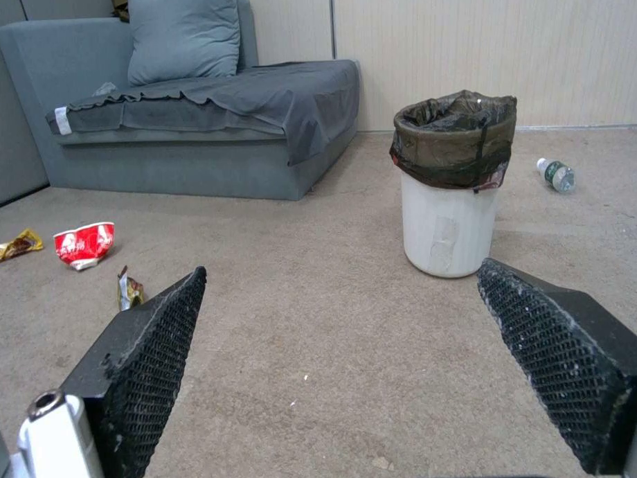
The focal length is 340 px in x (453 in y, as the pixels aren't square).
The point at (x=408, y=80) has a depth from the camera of one hundred seventy-seven centimetres.
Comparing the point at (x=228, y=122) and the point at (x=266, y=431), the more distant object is the point at (x=228, y=122).
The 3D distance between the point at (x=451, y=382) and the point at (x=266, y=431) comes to thirty-one centimetres.
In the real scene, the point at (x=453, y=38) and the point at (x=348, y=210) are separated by ninety-seven centimetres, point to point.
